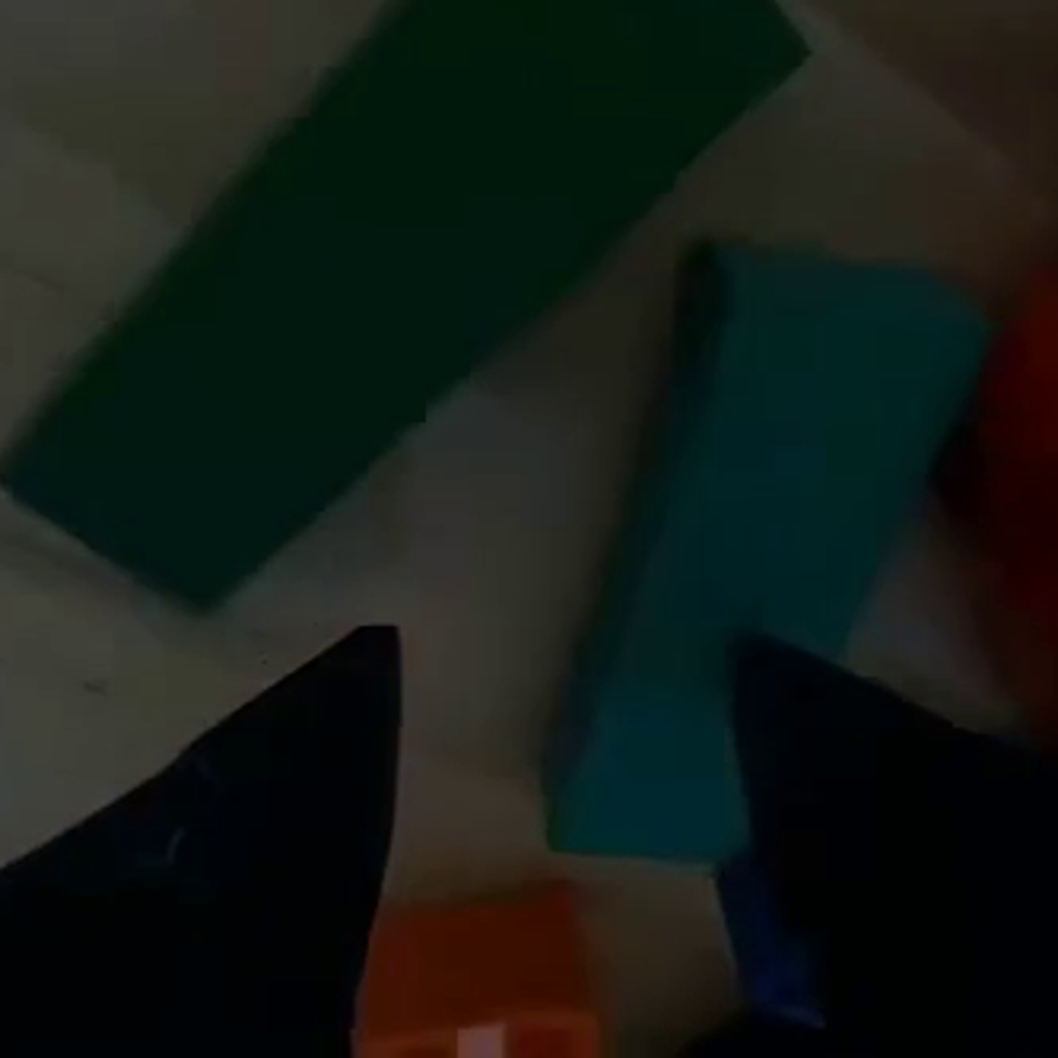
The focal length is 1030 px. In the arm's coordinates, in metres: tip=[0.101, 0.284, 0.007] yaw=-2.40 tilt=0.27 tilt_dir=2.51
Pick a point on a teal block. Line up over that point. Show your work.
Teal block: at (757, 563)
Going straight down, the gripper lands at: (566, 601)
Error right in the picture ≈ 0.018 m
Error up in the picture ≈ 0.011 m
Picture right, in the arm's axes = (cos(yaw), sin(yaw)) = (cos(-2.40), sin(-2.40)) = (-0.737, -0.675)
Picture up, in the arm's axes = (-sin(yaw), cos(yaw)) = (0.675, -0.737)
Move = error right × picture right + error up × picture up = 0.018 × (-0.737, -0.675) + 0.011 × (0.675, -0.737) = (-0.006, -0.020) m
New position = tip + move = (0.101, 0.284) + (-0.006, -0.020) = (0.095, 0.264) m
Length of the move = √((-0.006)² + (-0.020)²) = 0.021 m
Lined up before the move (within 0.02 m)? 0.021 ≥ 0.02, so no
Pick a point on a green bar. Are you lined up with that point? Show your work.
Green bar: at (411, 246)
Going straight down, the gripper lands at: (566, 601)
Error right in the picture ≈ -0.016 m
Error up in the picture ≈ 0.045 m
Picture right, in the arm's axes = (cos(yaw), sin(yaw)) = (cos(-2.40), sin(-2.40)) = (-0.737, -0.675)
Picture up, in the arm's axes = (-sin(yaw), cos(yaw)) = (0.675, -0.737)
Move = error right × picture right + error up × picture up = -0.016 × (-0.737, -0.675) + 0.045 × (0.675, -0.737) = (0.042, -0.022) m
New position = tip + move = (0.101, 0.284) + (0.042, -0.022) = (0.143, 0.262) m
Length of the move = √(0.042² + (-0.022)²) = 0.047 m
Lined up (within 0.02 m)? 0.047 ≥ 0.02, so no
